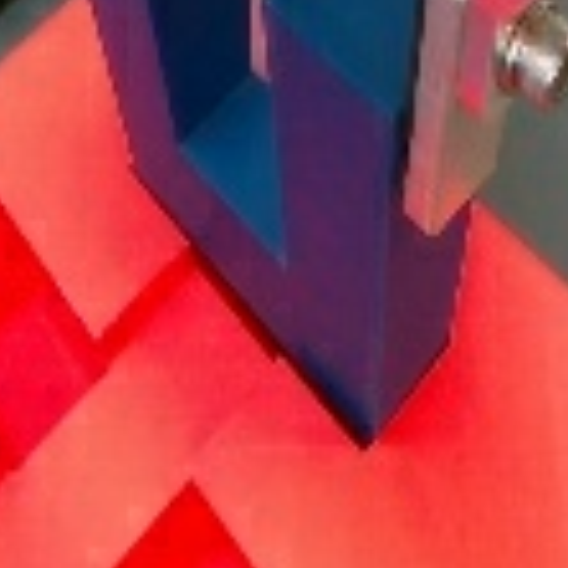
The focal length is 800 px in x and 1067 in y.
Range to the spot at pixel [94, 186]?
Options: 25.2 centimetres | 15.9 centimetres
25.2 centimetres
Please determine how far apart the spot at pixel [186, 176] and the spot at pixel [94, 186] are.
Options: 2.0 centimetres | 1.3 centimetres | 5.1 centimetres | 3.2 centimetres
5.1 centimetres
distance camera the spot at pixel [417, 360]
Options: 19.2 centimetres | 6.6 centimetres | 11.3 centimetres
19.2 centimetres
For this image, determine the depth of the spot at pixel [386, 207].
Options: 7.1 centimetres | 13.9 centimetres
13.9 centimetres
From this vantage point, how far off is the spot at pixel [140, 340]?
Options: 23.8 centimetres | 7.7 centimetres | 13.5 centimetres
23.8 centimetres
What's the depth to the spot at pixel [186, 176]?
Options: 21.3 centimetres | 38.6 centimetres | 11.7 centimetres | 70.0 centimetres
21.3 centimetres
Give the depth of the spot at pixel [125, 84] relative to the camera.
Options: 21.2 centimetres | 39.5 centimetres | 11.4 centimetres | 73.4 centimetres
21.2 centimetres
Estimate depth: the spot at pixel [248, 186].
Options: 20.1 centimetres | 10.9 centimetres
20.1 centimetres
